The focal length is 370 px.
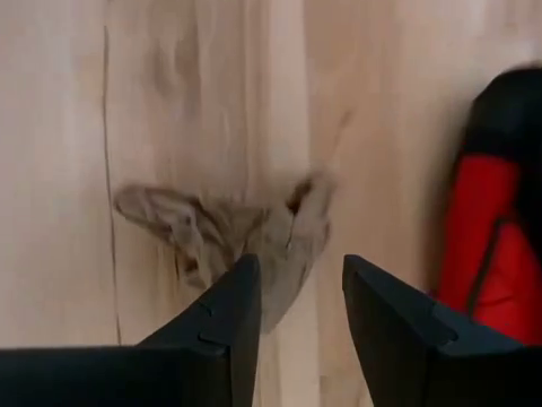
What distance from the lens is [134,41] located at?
0.133 meters

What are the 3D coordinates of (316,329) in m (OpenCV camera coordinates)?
(0.020, 0.054, 0.156)

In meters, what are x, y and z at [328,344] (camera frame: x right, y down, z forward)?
(0.025, 0.061, 0.158)

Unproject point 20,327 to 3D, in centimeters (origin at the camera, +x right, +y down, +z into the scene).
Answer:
(-8.4, 4.1, 12.1)

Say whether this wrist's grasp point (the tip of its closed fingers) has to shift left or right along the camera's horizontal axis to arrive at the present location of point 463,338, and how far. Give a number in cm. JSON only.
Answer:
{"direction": "right", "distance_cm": 2.0}

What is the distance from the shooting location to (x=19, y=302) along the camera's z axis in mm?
121

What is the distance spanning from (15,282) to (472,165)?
0.179 metres

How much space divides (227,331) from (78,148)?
0.320 feet

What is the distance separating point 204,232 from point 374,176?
8.2 centimetres

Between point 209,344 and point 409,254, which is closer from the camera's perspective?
point 209,344

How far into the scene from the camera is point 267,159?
0.149 metres

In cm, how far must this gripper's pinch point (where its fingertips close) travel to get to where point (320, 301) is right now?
5.3

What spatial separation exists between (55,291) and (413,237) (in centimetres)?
14.9

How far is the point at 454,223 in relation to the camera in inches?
6.13

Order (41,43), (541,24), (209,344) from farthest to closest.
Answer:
(541,24), (41,43), (209,344)

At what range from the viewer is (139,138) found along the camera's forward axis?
0.134 meters

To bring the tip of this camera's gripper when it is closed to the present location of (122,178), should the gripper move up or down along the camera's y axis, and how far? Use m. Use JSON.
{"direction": "up", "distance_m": 0.029}

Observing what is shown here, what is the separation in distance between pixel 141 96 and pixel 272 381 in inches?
4.86

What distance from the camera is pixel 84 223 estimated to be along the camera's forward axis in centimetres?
12.8

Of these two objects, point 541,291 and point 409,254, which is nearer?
point 541,291

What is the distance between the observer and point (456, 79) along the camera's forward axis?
179 millimetres

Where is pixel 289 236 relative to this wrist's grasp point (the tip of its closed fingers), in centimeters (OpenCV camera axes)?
(-0.4, -0.8, 2.7)

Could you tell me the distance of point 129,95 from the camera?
0.435ft

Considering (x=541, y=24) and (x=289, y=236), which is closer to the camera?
(x=289, y=236)

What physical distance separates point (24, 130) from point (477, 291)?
0.174 metres

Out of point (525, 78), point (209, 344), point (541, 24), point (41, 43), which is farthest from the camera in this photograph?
point (541, 24)

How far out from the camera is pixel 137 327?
0.133 meters
